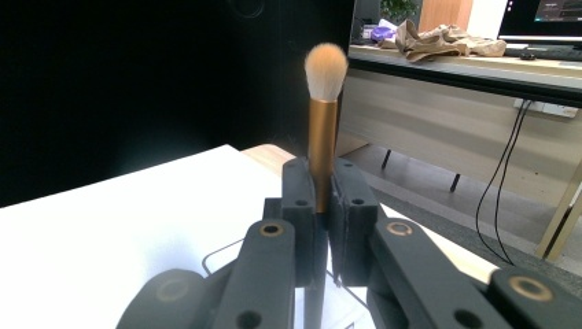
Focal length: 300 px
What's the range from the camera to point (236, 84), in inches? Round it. 54 in
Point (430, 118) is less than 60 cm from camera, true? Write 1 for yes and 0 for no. 0
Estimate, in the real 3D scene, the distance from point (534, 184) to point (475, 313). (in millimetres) 1394 mm
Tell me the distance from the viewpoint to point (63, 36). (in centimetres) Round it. 92 cm
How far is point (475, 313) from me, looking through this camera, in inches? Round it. 2 in
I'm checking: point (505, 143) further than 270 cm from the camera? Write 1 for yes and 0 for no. 0
